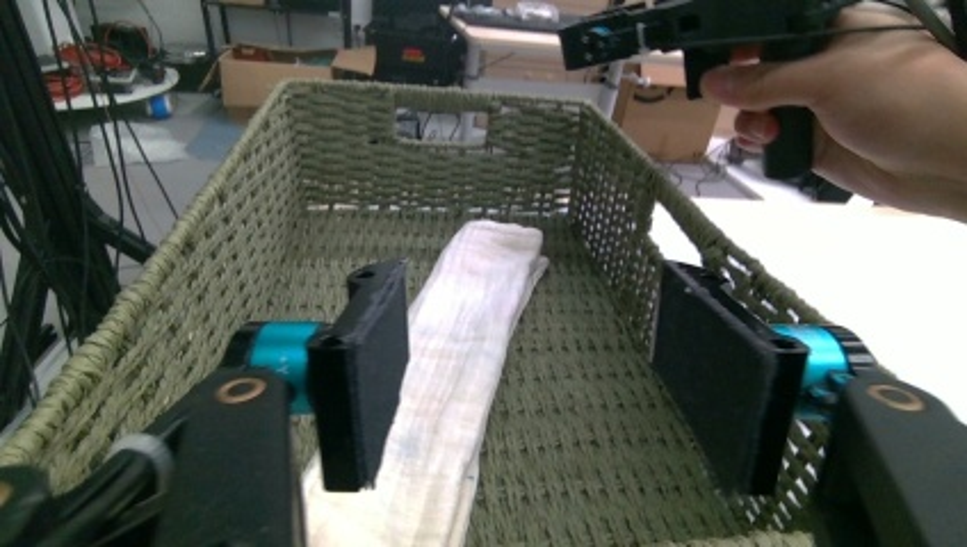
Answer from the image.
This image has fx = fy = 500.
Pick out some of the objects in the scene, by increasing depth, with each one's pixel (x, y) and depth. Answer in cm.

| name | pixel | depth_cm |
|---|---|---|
| green woven basket | [584, 445] | 27.2 |
| white folded cloth | [461, 324] | 32.0 |
| brown cardboard box | [249, 71] | 227.0 |
| brown cardboard box | [660, 117] | 245.8 |

